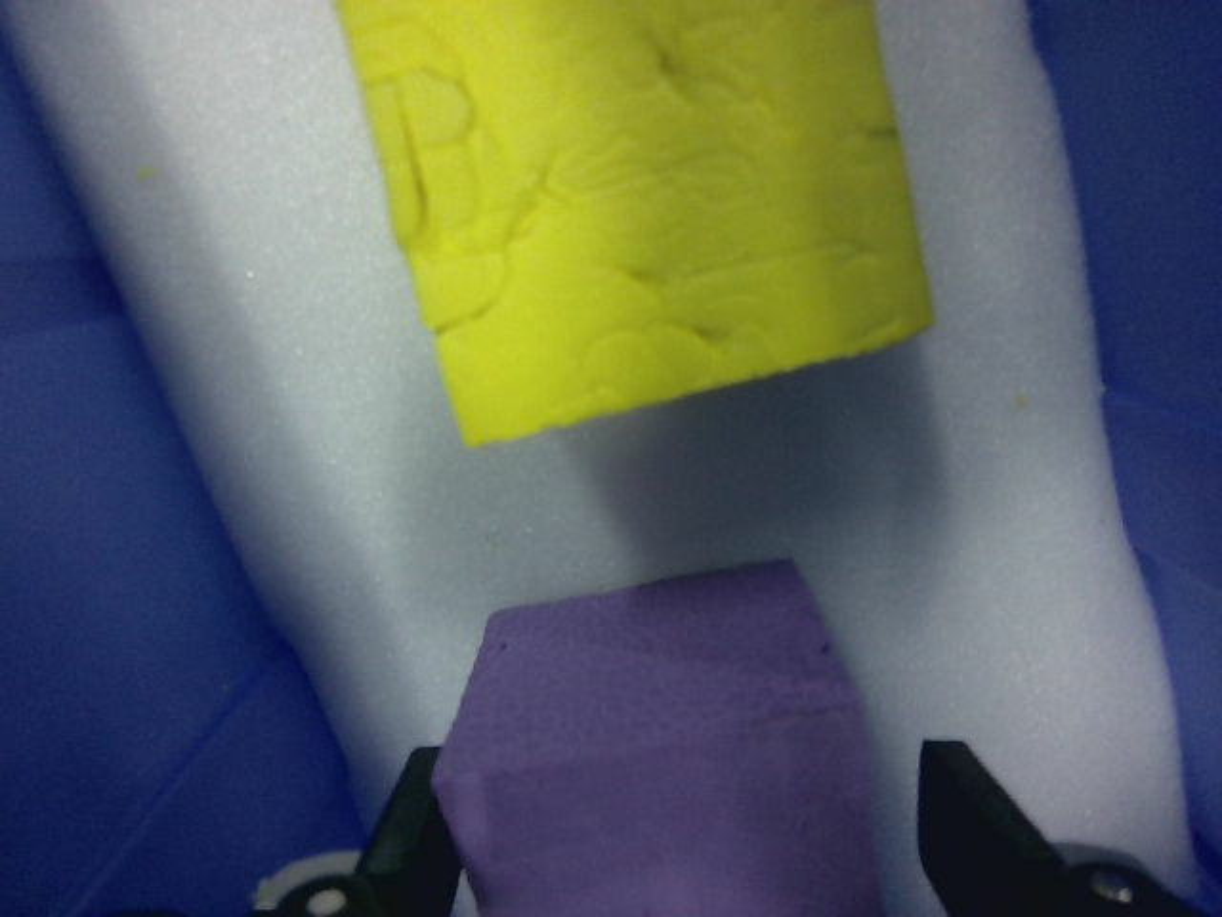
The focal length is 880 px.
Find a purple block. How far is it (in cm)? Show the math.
Location: (661, 767)
Opposite edges: (438, 765), (867, 737)
Size in pixels = sqrt((867 - 438)^2 + (765 - 737)^2) = 430 px
True size: about 6.2 cm
Distance = focal length * true size / size in pixels = 880 * 6.2 / 430 = 12.7 cm
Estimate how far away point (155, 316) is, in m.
0.160
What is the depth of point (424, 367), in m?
0.163
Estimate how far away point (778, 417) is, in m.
0.170
